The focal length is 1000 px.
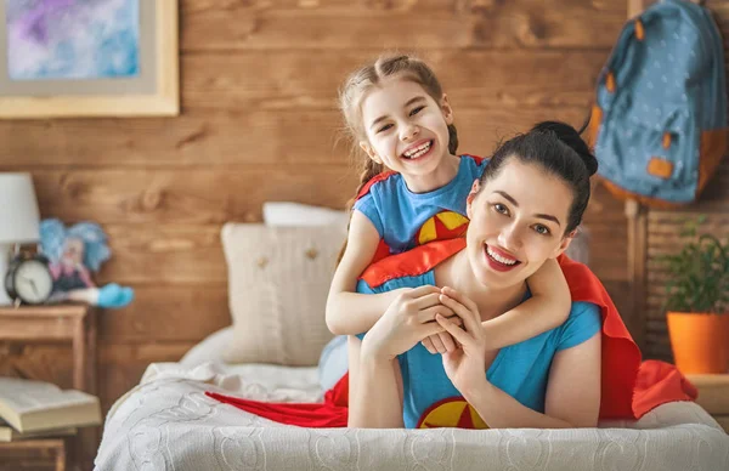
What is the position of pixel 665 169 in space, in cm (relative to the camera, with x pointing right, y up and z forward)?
(93, 21, 310)

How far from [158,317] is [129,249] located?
0.25 meters

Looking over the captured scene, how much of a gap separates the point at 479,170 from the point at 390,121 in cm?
19

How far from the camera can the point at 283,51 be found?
3359 mm

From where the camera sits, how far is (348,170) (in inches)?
131

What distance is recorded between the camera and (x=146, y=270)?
3400 mm

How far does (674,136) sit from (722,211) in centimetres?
31

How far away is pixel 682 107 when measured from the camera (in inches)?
120

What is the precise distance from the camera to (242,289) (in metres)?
3.06

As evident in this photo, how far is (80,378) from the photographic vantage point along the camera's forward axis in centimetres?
312

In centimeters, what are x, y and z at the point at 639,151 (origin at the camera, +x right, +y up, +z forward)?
(87, 27, 315)

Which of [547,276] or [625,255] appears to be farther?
[625,255]

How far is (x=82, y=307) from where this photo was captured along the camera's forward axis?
310 cm

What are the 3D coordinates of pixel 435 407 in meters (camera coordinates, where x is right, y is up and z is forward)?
(0.12, -0.28, 1.65)

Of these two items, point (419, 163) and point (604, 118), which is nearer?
point (419, 163)

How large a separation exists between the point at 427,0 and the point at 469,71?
274 millimetres

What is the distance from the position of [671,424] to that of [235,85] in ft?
6.95

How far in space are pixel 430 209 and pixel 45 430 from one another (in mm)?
1620

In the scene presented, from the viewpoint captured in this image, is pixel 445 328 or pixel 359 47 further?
pixel 359 47

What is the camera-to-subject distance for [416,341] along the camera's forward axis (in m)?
1.50

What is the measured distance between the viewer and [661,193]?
3.16m
